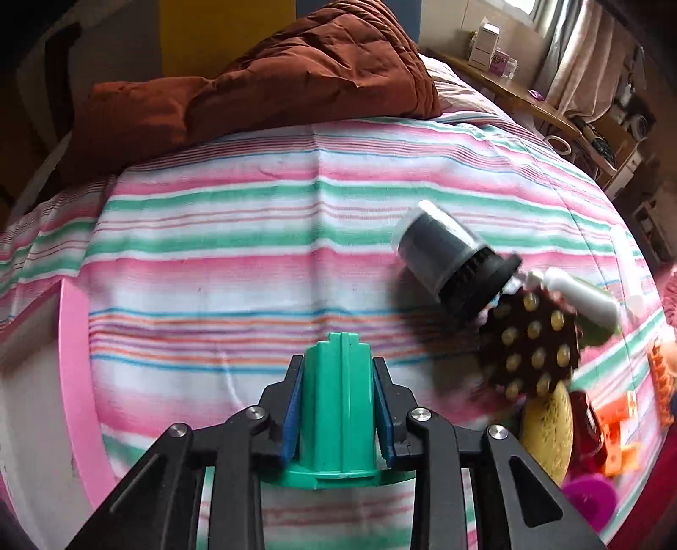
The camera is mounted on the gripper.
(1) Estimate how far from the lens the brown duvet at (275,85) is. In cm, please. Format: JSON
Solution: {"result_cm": 18.1}
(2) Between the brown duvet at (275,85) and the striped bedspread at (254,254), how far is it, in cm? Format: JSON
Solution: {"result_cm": 17.6}
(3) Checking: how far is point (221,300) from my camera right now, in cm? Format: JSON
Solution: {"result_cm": 13.7}
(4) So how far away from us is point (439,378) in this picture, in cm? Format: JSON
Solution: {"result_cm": 12.8}
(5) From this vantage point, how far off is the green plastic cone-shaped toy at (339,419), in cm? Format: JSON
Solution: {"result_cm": 8.1}
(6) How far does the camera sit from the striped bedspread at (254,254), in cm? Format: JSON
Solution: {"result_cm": 15.2}
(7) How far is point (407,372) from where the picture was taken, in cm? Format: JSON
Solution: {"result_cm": 12.9}
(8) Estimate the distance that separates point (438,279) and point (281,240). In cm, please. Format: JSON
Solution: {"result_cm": 9.6}
